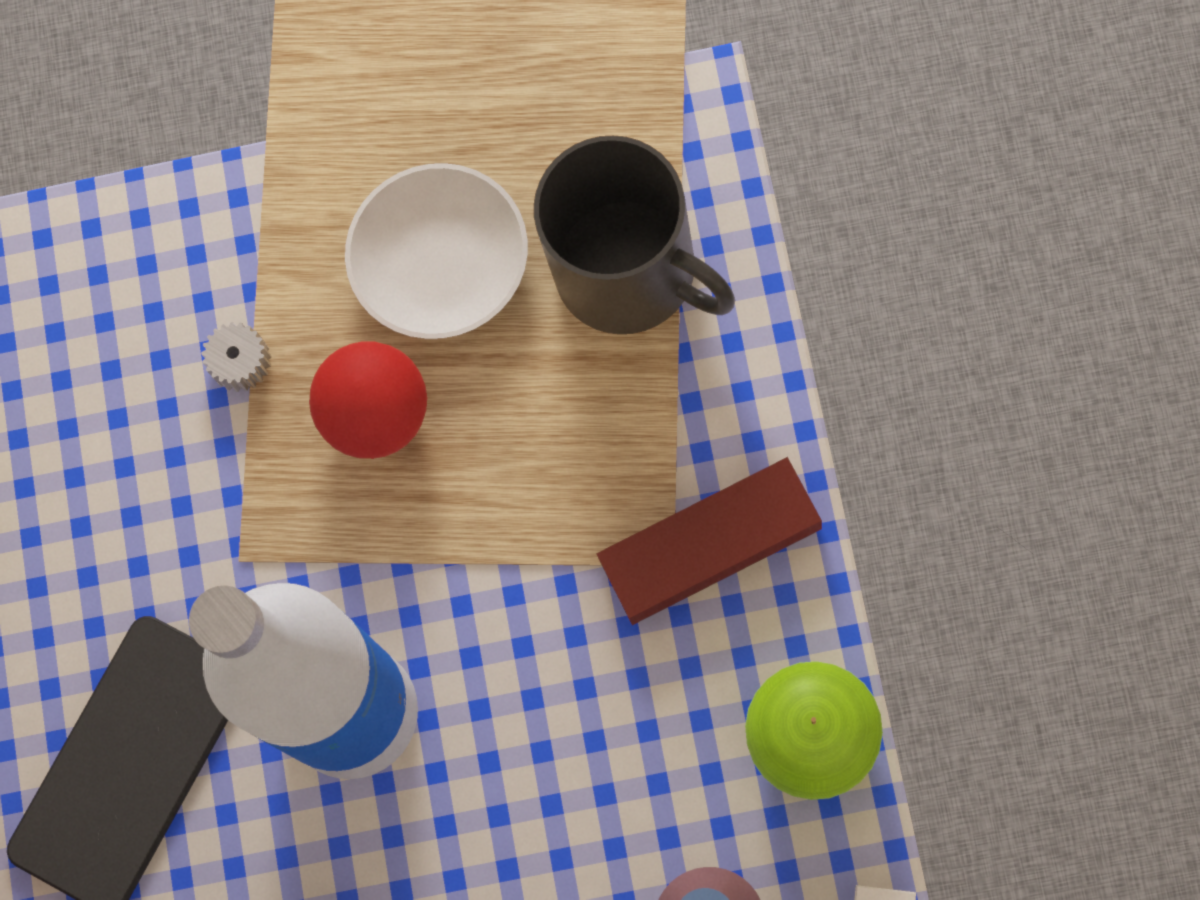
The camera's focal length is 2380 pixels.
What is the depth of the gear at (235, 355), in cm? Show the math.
Actual size ≈ 3.9 cm
Edges: (214, 334), (261, 381)
Size in pixels = √((261 − 214)² + (381 − 334)²) = 66 px
Distance = focal length × actual size ÷ size in pixels = 2380 × 3.9 ÷ 66 = 140.6 cm
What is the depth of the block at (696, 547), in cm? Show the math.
Actual size ≈ 12.0 cm
Edges: (614, 589), (806, 492)
Size in pixels = √((806 − 614)² + (589 − 492)²) = 215 px
Distance = focal length × actual size ÷ size in pixels = 2380 × 12.0 ÷ 215 = 132.8 cm
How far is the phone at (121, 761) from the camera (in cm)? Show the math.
Actual size ≈ 7.7 cm
Edges: (70, 732), (185, 797)
Size in pixels = √((185 − 70)² + (797 − 732)²) = 132 px
Distance = focal length × actual size ÷ size in pixels = 2380 × 7.7 ÷ 132 = 138.8 cm
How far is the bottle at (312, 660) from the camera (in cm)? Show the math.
Actual size ≈ 7.3 cm
Edges: (248, 732), (350, 619)
Size in pixels = √((350 − 248)² + (732 − 619)²) = 152 px
Distance = focal length × actual size ÷ size in pixels = 2380 × 7.3 ÷ 152 = 114.3 cm
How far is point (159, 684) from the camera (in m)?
1.349
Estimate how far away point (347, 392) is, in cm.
131.8
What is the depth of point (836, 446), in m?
2.266
